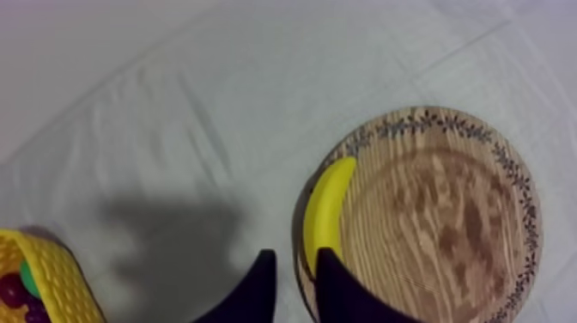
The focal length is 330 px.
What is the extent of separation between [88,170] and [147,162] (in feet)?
0.313

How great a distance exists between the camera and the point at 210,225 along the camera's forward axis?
368mm

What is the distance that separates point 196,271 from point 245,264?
60 mm

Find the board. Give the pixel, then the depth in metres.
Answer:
(447,224), 0.352 metres

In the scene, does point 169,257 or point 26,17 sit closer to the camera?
point 169,257

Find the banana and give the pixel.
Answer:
(328, 210)

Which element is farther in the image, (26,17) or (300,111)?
(26,17)

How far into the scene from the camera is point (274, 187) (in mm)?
371

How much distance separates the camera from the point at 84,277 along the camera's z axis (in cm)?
37.0

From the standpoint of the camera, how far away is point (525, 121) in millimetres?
367

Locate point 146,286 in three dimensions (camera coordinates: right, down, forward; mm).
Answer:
(-174, 150, 361)

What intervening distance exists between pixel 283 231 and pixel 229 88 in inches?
7.12

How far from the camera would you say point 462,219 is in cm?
35.2

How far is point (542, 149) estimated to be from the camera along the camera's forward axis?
35.9cm

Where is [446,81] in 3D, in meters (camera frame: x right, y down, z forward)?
(0.202, -0.107, 0.382)

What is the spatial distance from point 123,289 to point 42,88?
1.129ft

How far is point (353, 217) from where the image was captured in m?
0.358

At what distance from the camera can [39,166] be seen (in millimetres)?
401
